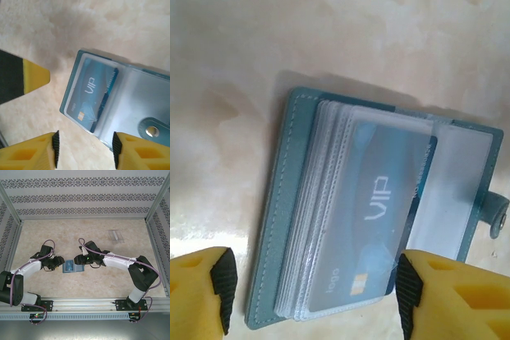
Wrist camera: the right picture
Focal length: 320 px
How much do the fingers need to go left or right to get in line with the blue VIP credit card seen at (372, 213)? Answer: 2.5 cm right, approximately.
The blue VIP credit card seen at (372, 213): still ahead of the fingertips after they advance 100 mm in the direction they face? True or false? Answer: False
